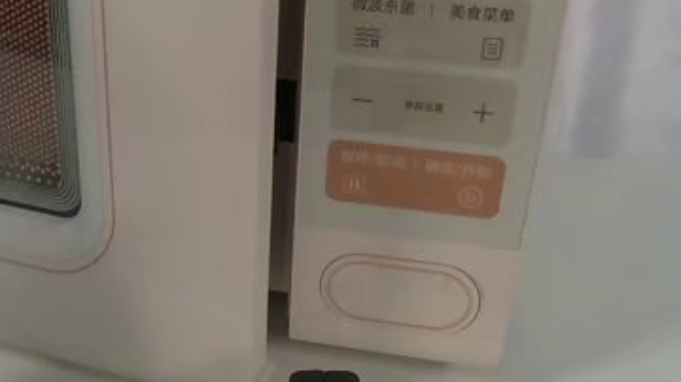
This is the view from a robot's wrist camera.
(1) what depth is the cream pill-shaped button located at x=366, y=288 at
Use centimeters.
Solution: 26.9 centimeters
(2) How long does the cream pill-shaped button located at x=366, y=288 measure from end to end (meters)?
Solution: 0.056 meters
